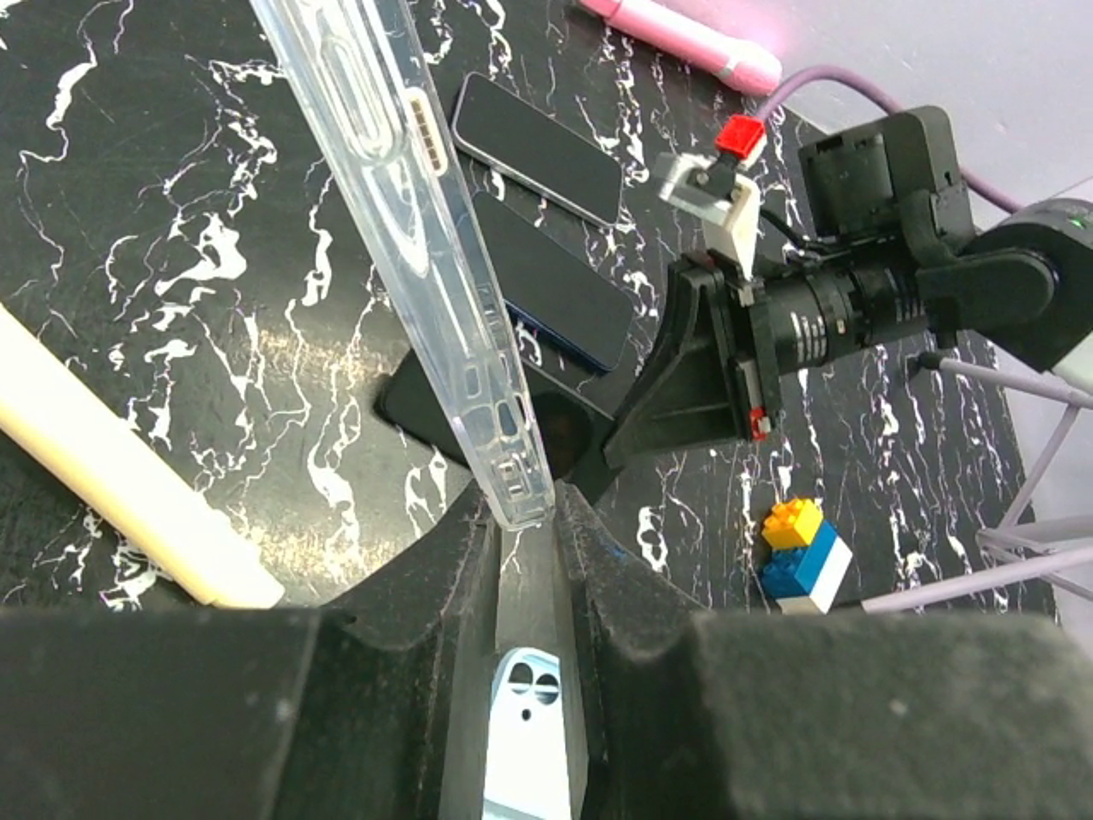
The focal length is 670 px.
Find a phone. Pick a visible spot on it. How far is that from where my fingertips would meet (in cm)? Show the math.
Where the fingertips would meet: at (525, 497), depth: about 14.9 cm
Phone: at (499, 128), depth: about 48.9 cm
Forward = object depth - fingertip depth = 48.9 - 14.9 = 34.0 cm
Right of the fingertips: about -2.3 cm
Down from the fingertips: about -22.8 cm
Straight-line distance = sqrt(forward^2 + right^2 + down^2) = sqrt(34.0^2 + (-2.3)^2 + (-22.8)^2) = 41.0 cm
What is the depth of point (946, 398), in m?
0.732
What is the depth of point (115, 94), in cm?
35.8
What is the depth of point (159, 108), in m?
0.369
